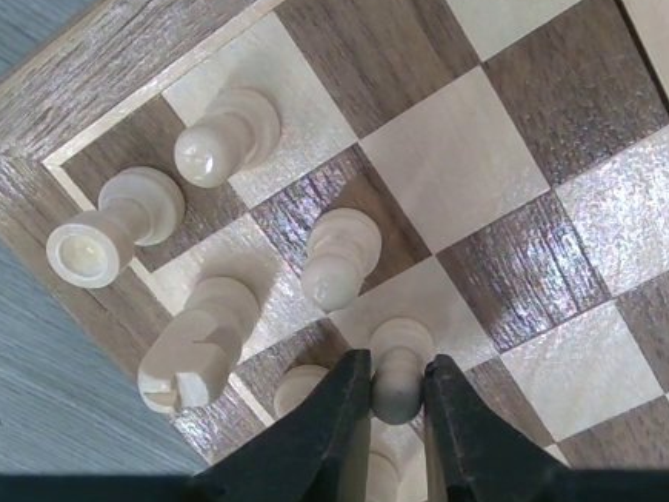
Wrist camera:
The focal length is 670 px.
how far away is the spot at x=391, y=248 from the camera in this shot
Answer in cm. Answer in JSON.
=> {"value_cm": 15.1}
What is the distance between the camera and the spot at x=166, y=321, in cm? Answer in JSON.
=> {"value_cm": 16.8}
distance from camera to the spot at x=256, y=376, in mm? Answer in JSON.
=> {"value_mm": 170}
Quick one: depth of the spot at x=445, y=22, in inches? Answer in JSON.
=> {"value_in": 5.1}
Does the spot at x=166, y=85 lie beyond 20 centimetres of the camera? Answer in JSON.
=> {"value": false}
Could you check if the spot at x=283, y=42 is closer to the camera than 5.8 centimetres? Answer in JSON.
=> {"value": false}
